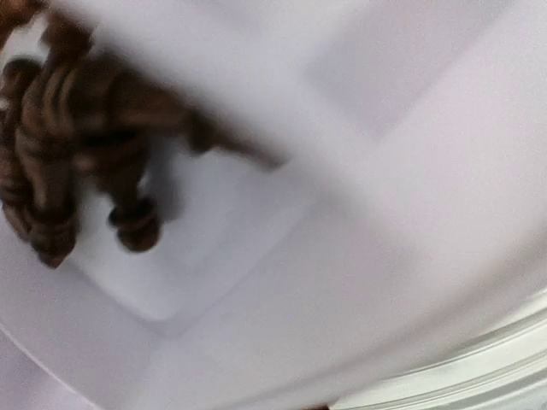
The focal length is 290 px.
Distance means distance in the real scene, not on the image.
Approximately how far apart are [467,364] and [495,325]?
0.02 meters

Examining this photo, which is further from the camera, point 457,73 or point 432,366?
point 432,366

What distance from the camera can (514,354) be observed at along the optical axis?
70 millimetres

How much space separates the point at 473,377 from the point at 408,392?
2.6 cm

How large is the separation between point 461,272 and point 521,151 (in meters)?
0.03

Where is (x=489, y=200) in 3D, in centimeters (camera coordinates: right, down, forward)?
(4.4, -0.3, 5.0)

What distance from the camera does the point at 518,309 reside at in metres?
0.06

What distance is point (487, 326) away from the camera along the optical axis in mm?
67

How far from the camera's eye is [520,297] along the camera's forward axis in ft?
0.20

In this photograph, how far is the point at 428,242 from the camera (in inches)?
2.29

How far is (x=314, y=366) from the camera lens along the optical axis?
0.09 meters

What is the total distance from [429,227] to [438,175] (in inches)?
0.48

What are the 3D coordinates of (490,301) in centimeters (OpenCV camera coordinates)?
(5.7, 2.4, 6.2)

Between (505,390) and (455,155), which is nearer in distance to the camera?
(455,155)

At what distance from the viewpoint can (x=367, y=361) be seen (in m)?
0.08

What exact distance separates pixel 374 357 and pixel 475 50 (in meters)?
0.09

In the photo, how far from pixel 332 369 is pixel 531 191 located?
0.08 metres

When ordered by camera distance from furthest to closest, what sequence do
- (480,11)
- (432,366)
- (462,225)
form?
(432,366)
(462,225)
(480,11)

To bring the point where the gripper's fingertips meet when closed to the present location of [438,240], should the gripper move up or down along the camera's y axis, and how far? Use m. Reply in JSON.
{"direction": "up", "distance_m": 0.047}

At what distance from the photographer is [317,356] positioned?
85 millimetres

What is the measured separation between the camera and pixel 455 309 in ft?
0.22

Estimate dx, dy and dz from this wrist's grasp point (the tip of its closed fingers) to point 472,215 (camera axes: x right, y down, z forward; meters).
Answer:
(0.040, -0.052, -0.040)

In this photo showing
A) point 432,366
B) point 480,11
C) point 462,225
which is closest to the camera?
point 480,11

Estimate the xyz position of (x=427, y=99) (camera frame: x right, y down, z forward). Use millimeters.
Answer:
(26, -20, 44)

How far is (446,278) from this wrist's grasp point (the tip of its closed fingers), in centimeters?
6.2
